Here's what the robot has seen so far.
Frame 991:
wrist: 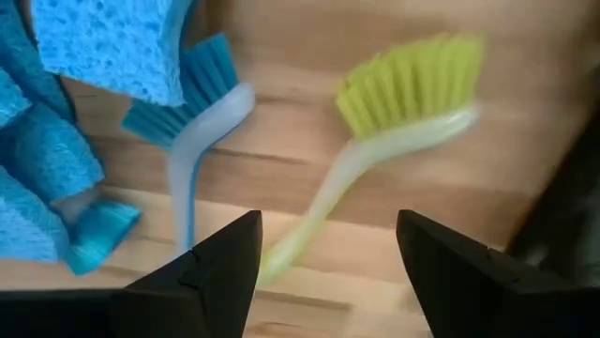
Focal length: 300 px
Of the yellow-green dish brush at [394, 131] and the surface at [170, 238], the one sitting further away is the surface at [170, 238].
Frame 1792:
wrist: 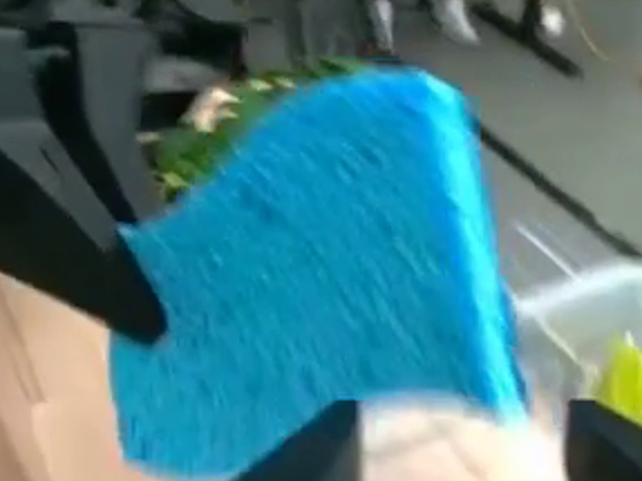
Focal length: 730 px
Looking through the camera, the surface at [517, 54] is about 315 cm away.
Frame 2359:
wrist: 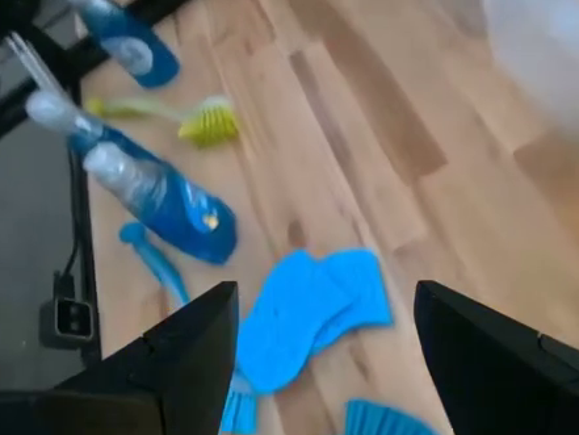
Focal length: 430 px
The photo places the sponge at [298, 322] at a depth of 36 cm.
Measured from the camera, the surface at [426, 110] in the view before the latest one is 13 cm away.
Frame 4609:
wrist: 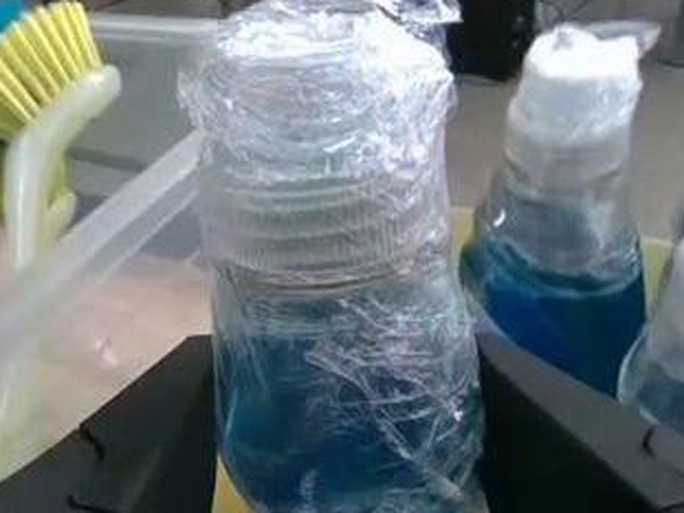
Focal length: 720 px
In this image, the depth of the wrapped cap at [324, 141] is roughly 8 cm.
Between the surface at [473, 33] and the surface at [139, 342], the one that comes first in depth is the surface at [139, 342].
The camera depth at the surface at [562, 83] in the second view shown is 294 cm.
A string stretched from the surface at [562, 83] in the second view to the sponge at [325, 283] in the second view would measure 303 cm.
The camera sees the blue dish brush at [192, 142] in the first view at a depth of 16 cm.
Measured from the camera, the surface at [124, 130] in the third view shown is 59 cm away.
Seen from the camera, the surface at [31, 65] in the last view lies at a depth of 26 cm.
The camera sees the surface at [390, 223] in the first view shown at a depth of 21 cm.
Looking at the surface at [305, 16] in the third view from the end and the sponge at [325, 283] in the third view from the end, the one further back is the surface at [305, 16] in the third view from the end.
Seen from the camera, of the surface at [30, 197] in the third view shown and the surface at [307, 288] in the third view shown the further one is the surface at [30, 197] in the third view shown.
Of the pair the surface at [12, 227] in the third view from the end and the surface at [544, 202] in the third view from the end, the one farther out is the surface at [544, 202] in the third view from the end.
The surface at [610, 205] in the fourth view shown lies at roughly 18 cm from the camera.
